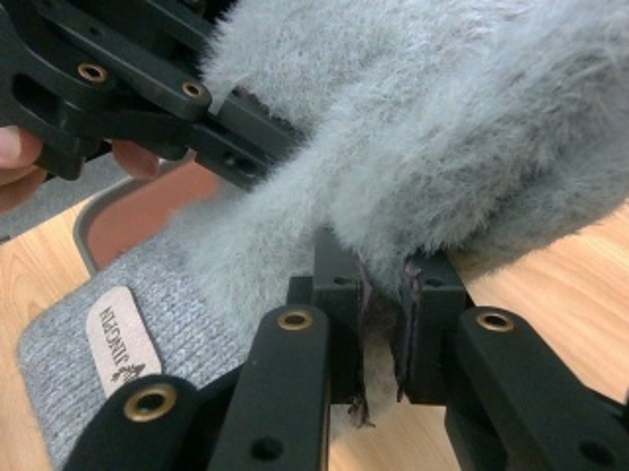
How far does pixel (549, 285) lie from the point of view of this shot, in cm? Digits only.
33.2

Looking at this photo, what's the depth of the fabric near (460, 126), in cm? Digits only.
8.0

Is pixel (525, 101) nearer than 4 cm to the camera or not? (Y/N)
N.

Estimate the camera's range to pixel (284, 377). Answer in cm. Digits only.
5.6

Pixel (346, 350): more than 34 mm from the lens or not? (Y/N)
Y.

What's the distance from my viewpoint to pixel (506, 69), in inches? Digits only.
3.1

